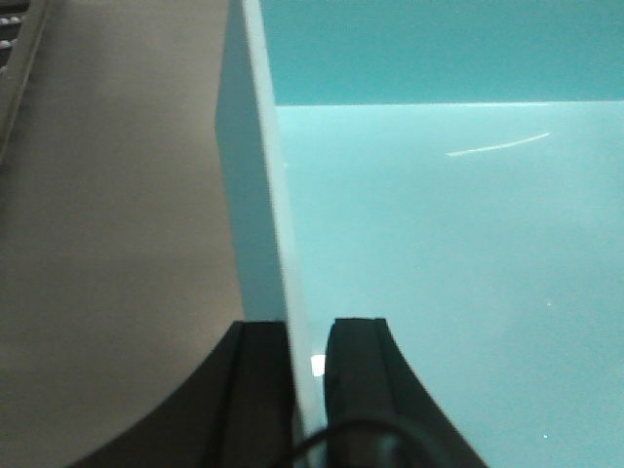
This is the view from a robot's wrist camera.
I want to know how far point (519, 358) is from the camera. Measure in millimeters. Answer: 212 mm
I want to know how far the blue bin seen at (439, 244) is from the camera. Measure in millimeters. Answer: 222 mm
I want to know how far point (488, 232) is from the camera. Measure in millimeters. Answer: 228 mm
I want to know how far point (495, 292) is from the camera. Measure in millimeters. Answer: 221 mm
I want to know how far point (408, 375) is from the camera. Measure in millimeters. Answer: 85 mm
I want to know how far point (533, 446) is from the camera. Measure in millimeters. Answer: 198 mm
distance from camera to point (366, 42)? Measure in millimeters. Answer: 212 mm
